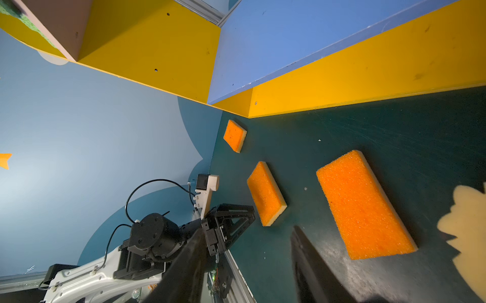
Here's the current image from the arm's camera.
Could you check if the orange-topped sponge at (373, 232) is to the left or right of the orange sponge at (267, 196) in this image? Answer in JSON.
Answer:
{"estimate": "right"}
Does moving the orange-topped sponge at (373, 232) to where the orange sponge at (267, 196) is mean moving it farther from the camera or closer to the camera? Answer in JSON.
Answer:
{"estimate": "farther"}
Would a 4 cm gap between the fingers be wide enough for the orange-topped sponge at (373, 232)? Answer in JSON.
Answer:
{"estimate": false}
